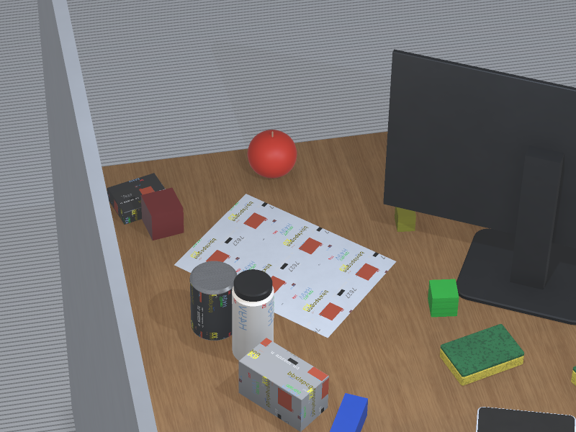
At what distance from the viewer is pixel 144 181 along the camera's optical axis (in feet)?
11.333

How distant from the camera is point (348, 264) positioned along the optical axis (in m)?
3.350

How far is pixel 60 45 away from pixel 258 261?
67.6cm

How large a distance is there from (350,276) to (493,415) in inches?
14.63

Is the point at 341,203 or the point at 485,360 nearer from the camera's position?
the point at 485,360

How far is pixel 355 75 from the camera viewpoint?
4689mm

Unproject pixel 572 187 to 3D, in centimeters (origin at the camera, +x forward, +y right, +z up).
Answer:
(317.6, 44.0, 4.4)

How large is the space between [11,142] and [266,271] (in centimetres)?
132.0

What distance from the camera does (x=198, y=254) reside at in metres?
3.363

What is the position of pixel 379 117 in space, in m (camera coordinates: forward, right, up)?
(4.580, 0.203, 0.220)

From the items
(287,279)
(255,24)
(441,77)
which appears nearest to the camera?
(441,77)

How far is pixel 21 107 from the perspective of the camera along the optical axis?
4588mm

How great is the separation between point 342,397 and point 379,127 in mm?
1503

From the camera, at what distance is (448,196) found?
128.71 inches

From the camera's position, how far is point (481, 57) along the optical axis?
186.79 inches

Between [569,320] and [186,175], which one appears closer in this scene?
[569,320]

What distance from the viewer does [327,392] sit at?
10.139 ft
